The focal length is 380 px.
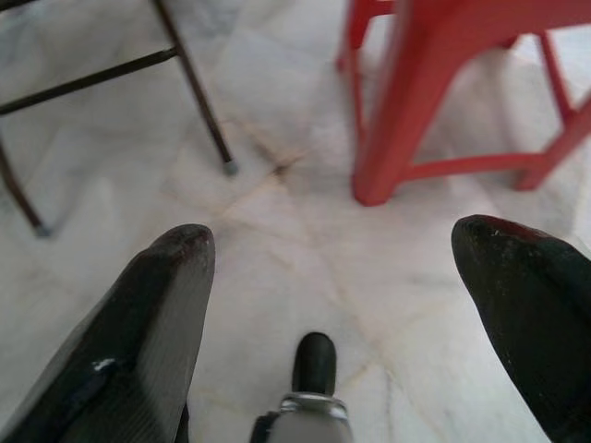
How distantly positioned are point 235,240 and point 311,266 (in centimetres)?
15.4

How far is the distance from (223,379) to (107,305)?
0.660 meters

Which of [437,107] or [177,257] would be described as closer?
[177,257]

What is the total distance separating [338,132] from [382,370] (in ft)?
1.484

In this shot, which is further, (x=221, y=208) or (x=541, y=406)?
(x=221, y=208)

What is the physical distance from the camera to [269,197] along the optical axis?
2.378 ft

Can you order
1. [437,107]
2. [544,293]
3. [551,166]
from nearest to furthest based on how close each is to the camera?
[544,293] < [437,107] < [551,166]

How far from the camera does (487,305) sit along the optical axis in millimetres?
87

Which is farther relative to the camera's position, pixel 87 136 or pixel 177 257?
pixel 87 136

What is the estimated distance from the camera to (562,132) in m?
0.550

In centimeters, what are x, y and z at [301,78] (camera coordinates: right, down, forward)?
(1.4, -29.7, 79.6)

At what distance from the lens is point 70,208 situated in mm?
810

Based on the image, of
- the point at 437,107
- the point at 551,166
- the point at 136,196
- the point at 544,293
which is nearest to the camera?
the point at 544,293

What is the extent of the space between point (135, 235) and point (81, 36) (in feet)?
1.619

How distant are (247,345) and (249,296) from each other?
0.282ft

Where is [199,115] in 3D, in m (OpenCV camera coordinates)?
(-0.209, -0.220, 0.805)

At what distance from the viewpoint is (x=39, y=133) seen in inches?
33.17

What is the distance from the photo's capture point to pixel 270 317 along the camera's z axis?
2.197 feet

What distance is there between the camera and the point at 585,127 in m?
0.521

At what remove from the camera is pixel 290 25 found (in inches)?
32.55

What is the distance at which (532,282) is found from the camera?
0.068m

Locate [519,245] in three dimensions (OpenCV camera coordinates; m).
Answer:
(0.045, 0.006, 0.073)

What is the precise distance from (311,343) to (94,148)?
2.081 feet
